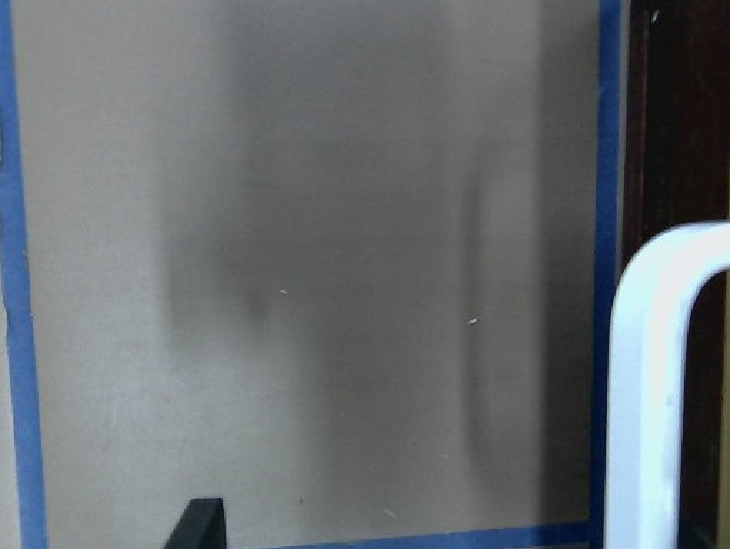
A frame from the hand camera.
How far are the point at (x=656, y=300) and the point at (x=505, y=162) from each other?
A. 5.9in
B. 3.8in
A
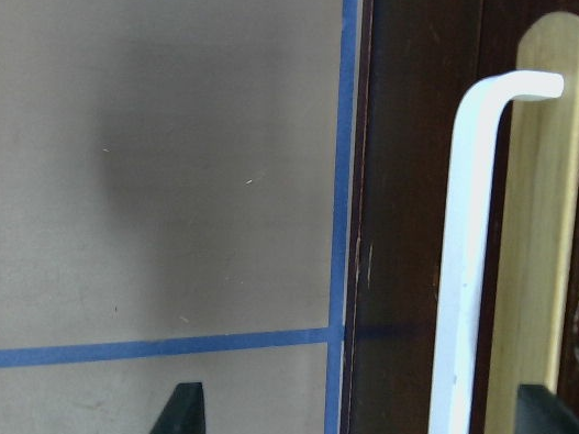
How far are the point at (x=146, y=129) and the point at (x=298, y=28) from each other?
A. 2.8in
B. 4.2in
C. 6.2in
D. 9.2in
B
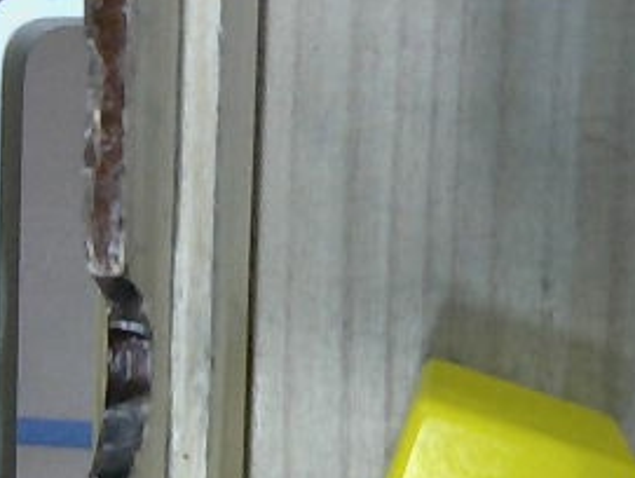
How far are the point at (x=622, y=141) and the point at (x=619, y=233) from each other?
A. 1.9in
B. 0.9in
B
